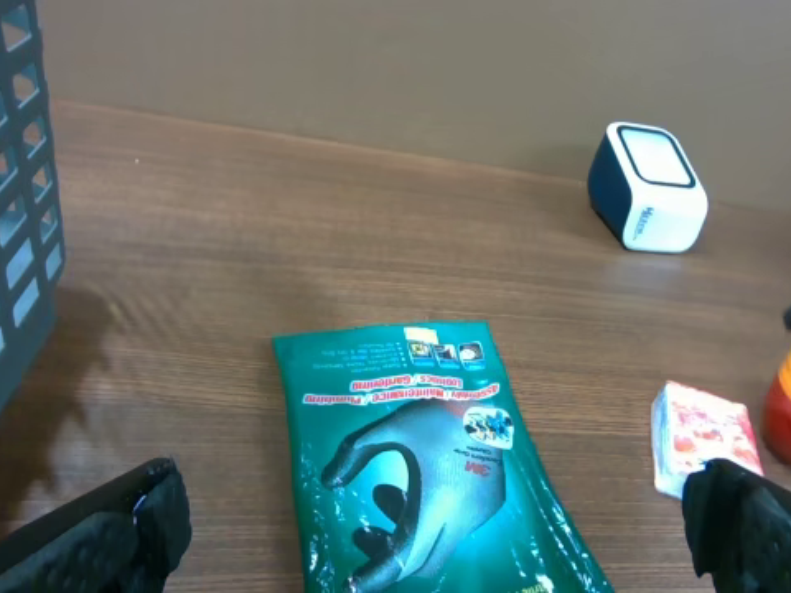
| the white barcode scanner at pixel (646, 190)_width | 11.7 cm |
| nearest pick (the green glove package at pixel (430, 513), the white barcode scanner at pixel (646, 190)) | the green glove package |
